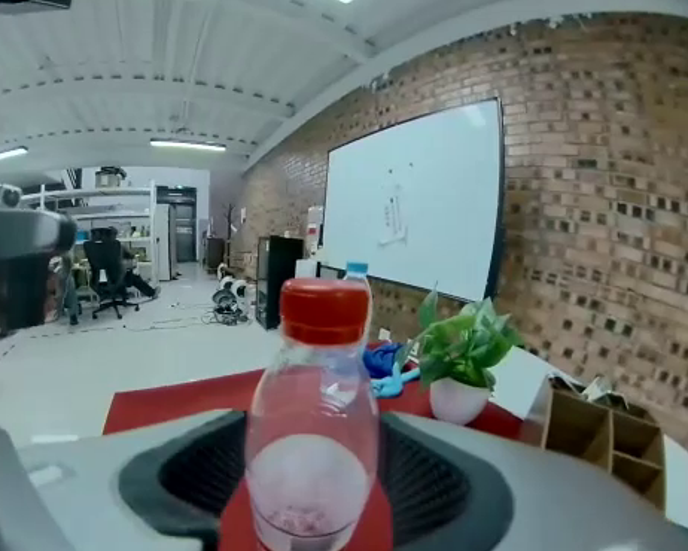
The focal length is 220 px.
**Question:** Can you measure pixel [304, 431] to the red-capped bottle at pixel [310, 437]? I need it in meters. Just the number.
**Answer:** 0.003

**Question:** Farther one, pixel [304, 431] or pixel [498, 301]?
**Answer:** pixel [498, 301]

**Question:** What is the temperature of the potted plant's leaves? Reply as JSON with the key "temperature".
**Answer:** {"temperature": "can't tell from the photo"}

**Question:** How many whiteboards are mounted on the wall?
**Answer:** Just one

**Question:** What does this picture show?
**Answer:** A clear bottle with a red cap stands close to the camera at a gripper, with a potted plant, a whiteboard on a brick wall and a workspace behind it.

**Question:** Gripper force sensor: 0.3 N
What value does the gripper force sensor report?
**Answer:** 0.3 N

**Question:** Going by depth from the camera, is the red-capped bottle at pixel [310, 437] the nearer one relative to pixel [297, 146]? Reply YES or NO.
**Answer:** YES

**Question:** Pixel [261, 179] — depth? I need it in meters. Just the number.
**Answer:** 3.651

